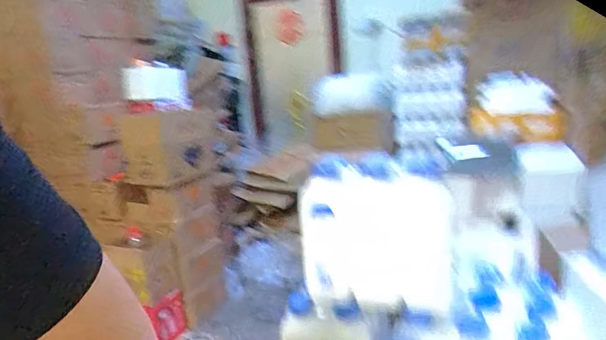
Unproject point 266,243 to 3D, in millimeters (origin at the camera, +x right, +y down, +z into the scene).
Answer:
(-208, 421, 2353)

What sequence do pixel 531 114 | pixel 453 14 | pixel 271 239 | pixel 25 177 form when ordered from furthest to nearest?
pixel 271 239 → pixel 453 14 → pixel 531 114 → pixel 25 177

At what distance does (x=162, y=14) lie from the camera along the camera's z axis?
267.4 centimetres

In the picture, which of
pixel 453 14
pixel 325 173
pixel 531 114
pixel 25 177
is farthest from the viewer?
pixel 453 14

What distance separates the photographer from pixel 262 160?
2.655 meters

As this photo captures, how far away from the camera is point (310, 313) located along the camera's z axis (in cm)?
62.5

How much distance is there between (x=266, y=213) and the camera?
244.4 centimetres

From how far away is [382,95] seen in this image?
8.676 feet

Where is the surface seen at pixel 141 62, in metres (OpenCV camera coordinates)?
(-0.817, -0.542, 2.080)

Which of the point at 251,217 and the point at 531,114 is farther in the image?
the point at 251,217

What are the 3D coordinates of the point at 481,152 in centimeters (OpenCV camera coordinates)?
(62.4, -6.1, 143.7)

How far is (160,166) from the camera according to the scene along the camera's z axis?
1.794m

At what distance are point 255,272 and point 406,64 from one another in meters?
1.391

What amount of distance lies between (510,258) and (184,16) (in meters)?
2.410

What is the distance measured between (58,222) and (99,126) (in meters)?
1.715

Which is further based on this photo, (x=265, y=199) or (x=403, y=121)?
(x=265, y=199)

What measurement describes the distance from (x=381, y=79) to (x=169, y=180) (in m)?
1.503

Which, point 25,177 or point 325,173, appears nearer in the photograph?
point 25,177

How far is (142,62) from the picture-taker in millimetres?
2076

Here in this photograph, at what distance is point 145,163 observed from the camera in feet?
5.825

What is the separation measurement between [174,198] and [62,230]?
1632 millimetres

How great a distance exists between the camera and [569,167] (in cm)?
127.7

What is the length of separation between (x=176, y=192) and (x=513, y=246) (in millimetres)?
1334
